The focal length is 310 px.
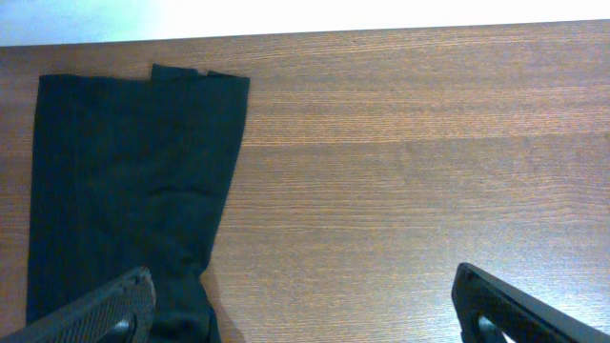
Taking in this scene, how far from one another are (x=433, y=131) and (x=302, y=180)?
0.171 m

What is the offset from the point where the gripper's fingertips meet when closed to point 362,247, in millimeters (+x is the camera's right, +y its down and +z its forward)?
(67, 54, 266)

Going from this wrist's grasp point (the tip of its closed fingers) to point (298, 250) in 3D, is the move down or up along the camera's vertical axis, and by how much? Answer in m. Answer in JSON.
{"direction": "down", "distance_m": 0.058}

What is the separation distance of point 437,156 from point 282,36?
0.247 m

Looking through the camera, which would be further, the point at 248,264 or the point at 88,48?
the point at 88,48

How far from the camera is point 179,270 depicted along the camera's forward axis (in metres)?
0.354

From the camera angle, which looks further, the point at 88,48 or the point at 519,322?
the point at 88,48

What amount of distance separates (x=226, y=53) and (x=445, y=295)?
39.7 cm

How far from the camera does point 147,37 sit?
0.398 meters

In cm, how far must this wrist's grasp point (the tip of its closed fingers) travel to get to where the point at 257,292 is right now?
28.6

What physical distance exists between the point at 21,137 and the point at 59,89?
7.8 centimetres

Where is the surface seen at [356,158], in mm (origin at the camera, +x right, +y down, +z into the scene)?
(62, -16, 377)

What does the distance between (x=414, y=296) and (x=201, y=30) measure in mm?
412

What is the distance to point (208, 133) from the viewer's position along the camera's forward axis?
1.241ft

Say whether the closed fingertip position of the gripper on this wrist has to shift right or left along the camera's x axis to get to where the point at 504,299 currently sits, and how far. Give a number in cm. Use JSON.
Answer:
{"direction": "right", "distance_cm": 4.7}

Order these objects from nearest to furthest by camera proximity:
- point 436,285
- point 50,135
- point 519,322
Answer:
1. point 519,322
2. point 436,285
3. point 50,135

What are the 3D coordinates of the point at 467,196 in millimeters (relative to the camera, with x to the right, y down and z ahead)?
(193, 30, 369)

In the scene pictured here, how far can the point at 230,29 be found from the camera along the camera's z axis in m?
0.389

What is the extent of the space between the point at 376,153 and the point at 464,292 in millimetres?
296

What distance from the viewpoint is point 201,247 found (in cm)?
36.0

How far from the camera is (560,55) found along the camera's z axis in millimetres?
391

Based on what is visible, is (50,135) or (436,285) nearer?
(436,285)

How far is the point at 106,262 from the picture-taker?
0.356m

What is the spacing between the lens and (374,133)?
0.381m

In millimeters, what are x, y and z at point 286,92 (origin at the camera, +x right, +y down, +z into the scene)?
(-24, -99, 390)

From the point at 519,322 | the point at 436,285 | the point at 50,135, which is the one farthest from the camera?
the point at 50,135

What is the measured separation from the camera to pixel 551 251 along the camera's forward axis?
359mm
